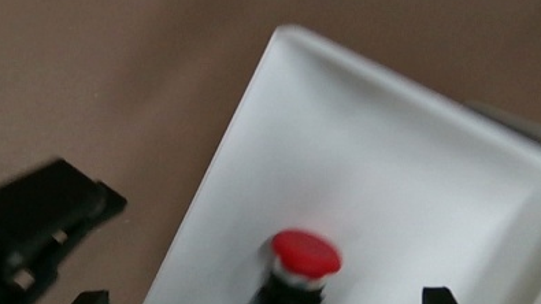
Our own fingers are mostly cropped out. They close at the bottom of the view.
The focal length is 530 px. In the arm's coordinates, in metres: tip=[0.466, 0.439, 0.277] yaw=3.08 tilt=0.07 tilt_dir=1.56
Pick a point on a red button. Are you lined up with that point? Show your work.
Red button: at (306, 254)
Where the gripper would land: (284, 115)
Offset right in the image ≈ 0.014 m
Offset up in the image ≈ -0.050 m
Image right, in the arm's axes = (cos(yaw), sin(yaw)) = (cos(3.08), sin(3.08)) = (-0.998, 0.062)
Image up, in the arm's axes = (-sin(yaw), cos(yaw)) = (-0.062, -0.998)
Move = offset right × image right + offset up × image up = 0.014 × (-0.998, 0.062) + (-0.050) × (-0.062, -0.998) = (-0.011, 0.051) m
Goal = tip + move = (0.466, 0.439) + (-0.011, 0.051) = (0.455, 0.490) m
Distance to move = √((-0.011)² + 0.051²) = 0.052 m
Lined up (within 0.02 m)? 0.052 ≥ 0.02, so no
